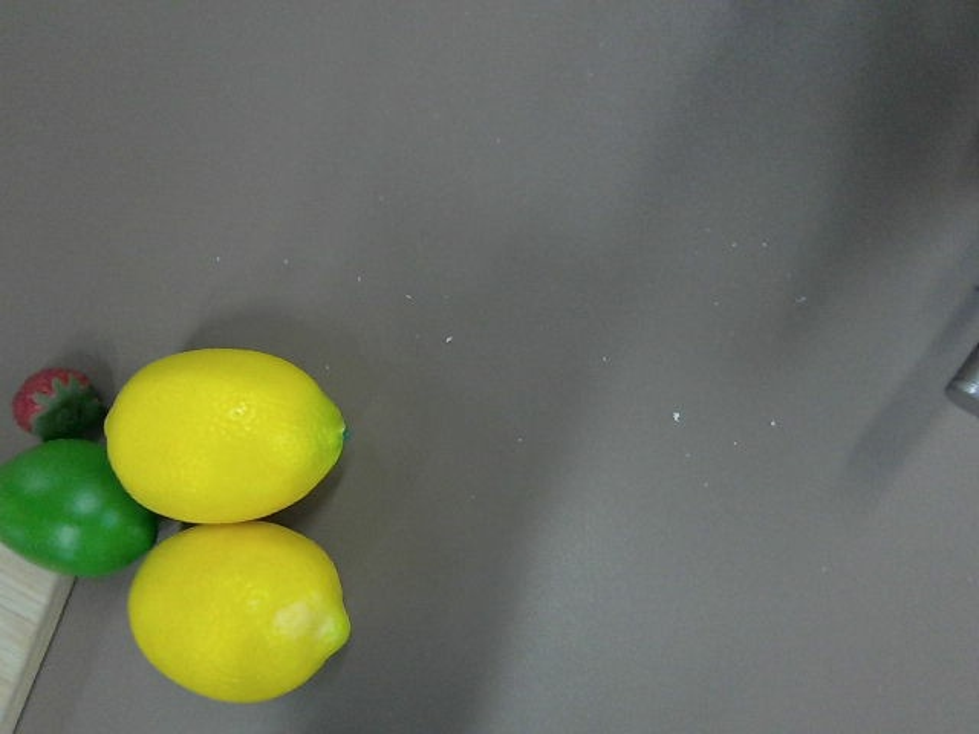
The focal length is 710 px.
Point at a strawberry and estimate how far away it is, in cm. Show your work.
Location: (55, 404)
Edges: (55, 369), (61, 437)
Size in the image = √((61 - 55)² + (437 - 369)²) = 68 px
Actual size ≈ 2.9 cm
Depth = focal length × actual size / size in the image = 710 × 2.9 / 68 = 30.3 cm
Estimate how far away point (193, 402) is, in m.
0.250
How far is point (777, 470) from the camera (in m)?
0.280
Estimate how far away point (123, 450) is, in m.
0.254
